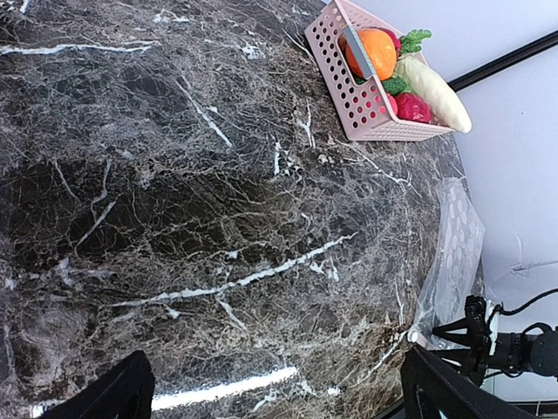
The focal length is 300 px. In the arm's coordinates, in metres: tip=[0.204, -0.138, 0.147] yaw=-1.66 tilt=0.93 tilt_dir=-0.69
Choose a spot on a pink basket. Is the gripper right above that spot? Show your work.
Pink basket: pixel (369, 120)
Going straight down, the gripper lands at: (163, 330)
Offset right in the image ~ 0.216 m
Offset up in the image ~ 0.235 m
Image right, in the arm's axes = (cos(yaw), sin(yaw)) = (cos(-1.66), sin(-1.66)) = (-0.089, -0.996)
Image up, in the arm's axes = (-sin(yaw), cos(yaw)) = (0.996, -0.089)
Move = offset right * image right + offset up * image up = 0.216 * (-0.089, -0.996) + 0.235 * (0.996, -0.089) = (0.215, -0.236) m
Goal = tip + move = (0.204, -0.138) + (0.215, -0.236) = (0.419, -0.374) m
Distance to move = sqrt(0.215**2 + (-0.236)**2) = 0.319 m
Lined up (within 0.02 m)? 0.319 >= 0.02, so no
